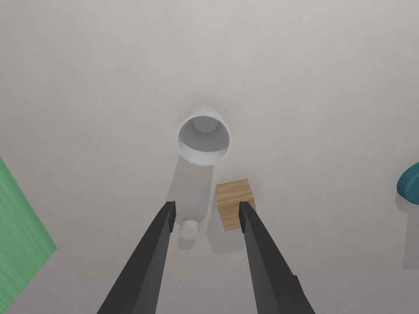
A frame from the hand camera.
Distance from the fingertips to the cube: 7.1 inches.
